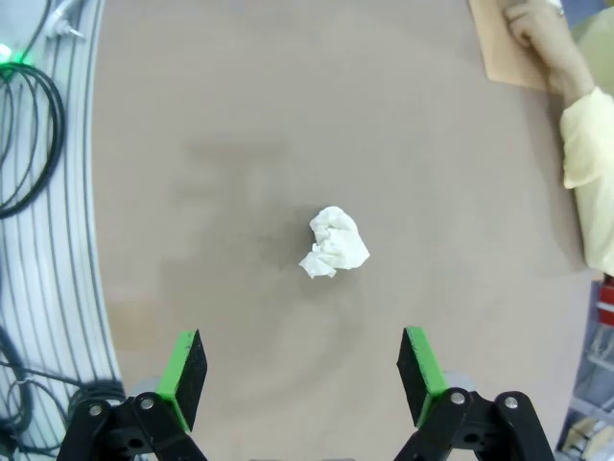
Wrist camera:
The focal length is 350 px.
how far between the crumpled paper at [334, 243] and the worktop at [239, 116]
Give it in inches. Digits only.
=> 5.1
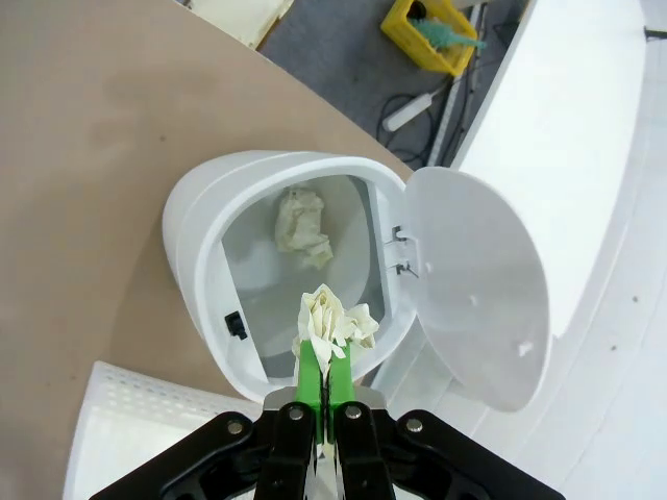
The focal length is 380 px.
how far between pixel [20, 299] and the white bin at [188, 240]
Give it in inches. Digits only.
=> 7.1
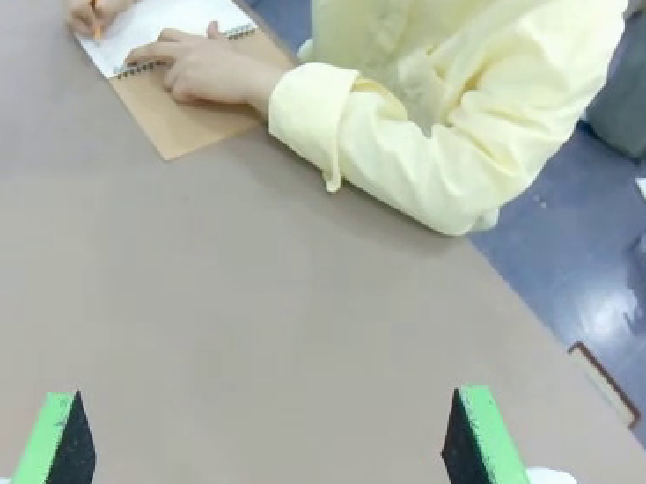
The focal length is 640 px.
how far between the tan cover at [189, 111] and pixel [138, 7]
Give it in inches. Digits only.
=> 7.9
